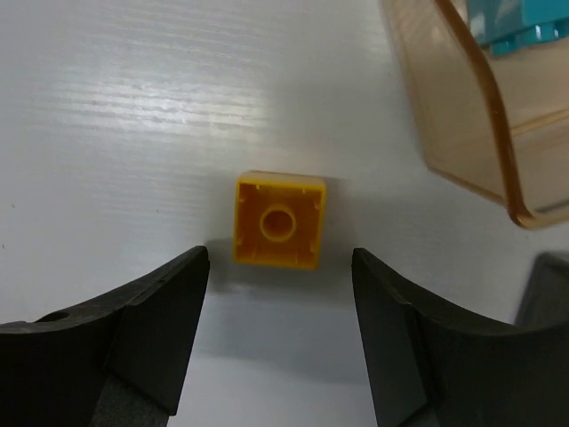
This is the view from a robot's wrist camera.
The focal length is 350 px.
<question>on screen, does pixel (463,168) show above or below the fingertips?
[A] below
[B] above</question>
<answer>[B] above</answer>
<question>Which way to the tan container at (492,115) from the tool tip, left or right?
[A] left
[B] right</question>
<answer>[B] right</answer>
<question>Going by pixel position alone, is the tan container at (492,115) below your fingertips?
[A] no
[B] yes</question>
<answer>[A] no</answer>
